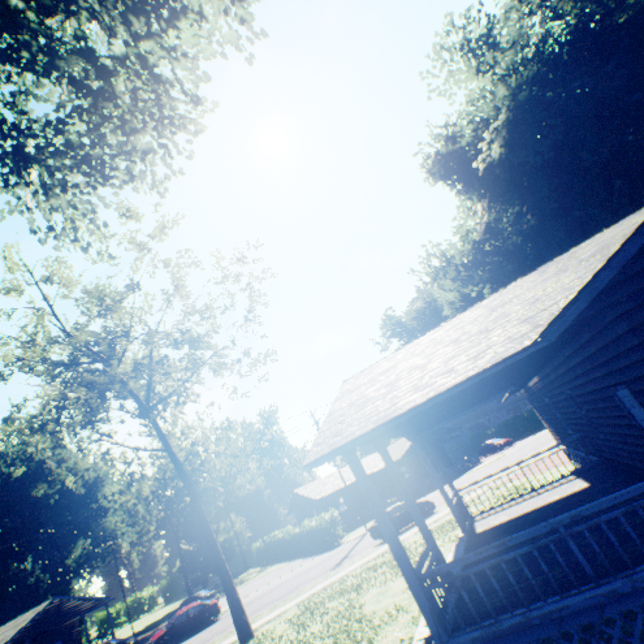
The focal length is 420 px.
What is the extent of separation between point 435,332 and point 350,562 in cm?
1875

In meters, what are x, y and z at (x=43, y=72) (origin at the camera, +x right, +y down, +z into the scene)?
(-10.79, -9.60, 15.72)

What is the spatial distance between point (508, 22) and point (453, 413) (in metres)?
19.8

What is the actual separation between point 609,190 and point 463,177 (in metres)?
7.36

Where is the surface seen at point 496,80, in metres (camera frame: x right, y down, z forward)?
(8.61, -12.03, 21.99)

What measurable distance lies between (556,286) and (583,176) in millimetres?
14946

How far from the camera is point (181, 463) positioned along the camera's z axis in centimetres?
2036

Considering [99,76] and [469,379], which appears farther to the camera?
[99,76]

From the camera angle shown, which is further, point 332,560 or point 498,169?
point 332,560

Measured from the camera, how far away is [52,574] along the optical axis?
50096 millimetres

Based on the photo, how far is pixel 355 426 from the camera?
25.7 feet

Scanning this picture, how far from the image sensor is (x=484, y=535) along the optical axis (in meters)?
12.4

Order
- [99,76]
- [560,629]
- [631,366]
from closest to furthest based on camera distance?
[560,629], [631,366], [99,76]

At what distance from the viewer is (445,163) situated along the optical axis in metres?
27.7

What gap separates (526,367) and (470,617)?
5963mm

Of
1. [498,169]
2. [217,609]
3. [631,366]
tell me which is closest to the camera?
[631,366]

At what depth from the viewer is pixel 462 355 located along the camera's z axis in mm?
8169

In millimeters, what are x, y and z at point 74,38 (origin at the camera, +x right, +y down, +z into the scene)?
(-6976, -7930, 11540)

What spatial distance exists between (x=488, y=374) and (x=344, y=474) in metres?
50.7

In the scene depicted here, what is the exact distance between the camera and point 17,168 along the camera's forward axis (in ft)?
46.1

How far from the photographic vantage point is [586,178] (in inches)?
811

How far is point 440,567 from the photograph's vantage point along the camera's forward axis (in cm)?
690

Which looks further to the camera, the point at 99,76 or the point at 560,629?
the point at 99,76
